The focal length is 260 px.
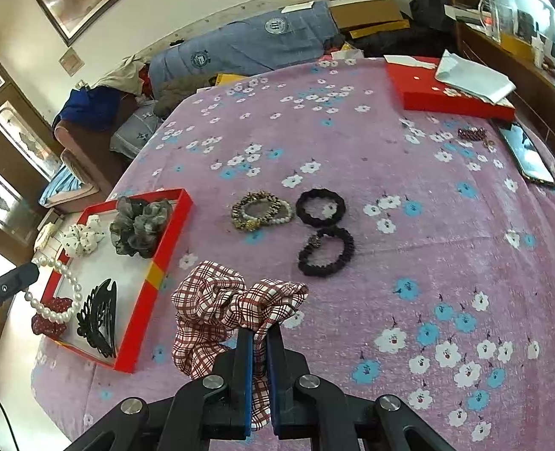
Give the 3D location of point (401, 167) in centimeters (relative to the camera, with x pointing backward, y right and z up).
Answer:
(-31.2, 16.2, 8.0)

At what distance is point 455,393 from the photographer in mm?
146

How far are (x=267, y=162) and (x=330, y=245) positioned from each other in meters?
0.18

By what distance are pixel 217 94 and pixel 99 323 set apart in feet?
2.08

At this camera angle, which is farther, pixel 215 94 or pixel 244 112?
pixel 215 94

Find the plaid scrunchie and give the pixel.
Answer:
(225, 303)

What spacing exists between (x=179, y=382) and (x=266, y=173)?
0.964 feet

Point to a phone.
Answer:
(527,155)

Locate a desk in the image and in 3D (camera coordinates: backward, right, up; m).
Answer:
[407,257], at (-0.237, 0.131, -0.028)

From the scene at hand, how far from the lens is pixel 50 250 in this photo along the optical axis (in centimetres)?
195.5

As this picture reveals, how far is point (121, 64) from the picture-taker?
5.110 feet

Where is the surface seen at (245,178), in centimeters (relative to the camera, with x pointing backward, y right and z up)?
(-38.0, -4.7, 7.0)

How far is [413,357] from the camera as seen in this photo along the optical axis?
0.18 metres

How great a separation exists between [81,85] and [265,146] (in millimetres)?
3031

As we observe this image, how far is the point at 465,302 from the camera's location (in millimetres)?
191

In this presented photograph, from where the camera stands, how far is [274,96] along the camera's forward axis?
541 mm

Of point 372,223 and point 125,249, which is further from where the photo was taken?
point 125,249

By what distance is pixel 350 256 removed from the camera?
0.25 meters

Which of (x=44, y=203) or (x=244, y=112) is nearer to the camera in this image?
(x=244, y=112)

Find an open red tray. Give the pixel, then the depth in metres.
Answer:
[157,282], 0.295 metres

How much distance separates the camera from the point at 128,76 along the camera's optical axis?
5.179ft

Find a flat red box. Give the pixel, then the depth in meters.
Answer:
(442,95), 0.343 meters
